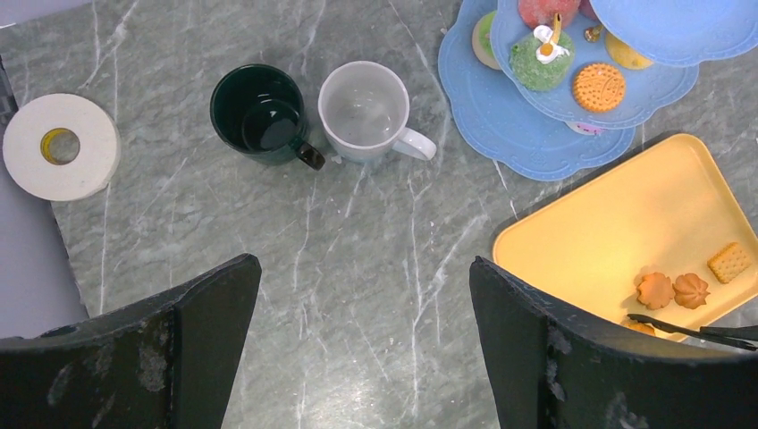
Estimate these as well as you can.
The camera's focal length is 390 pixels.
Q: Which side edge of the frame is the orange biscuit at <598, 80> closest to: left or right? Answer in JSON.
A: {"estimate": "right"}
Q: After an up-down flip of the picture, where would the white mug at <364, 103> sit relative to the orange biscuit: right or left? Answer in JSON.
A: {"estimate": "left"}
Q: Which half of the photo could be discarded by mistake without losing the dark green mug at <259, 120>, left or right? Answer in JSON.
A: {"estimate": "right"}
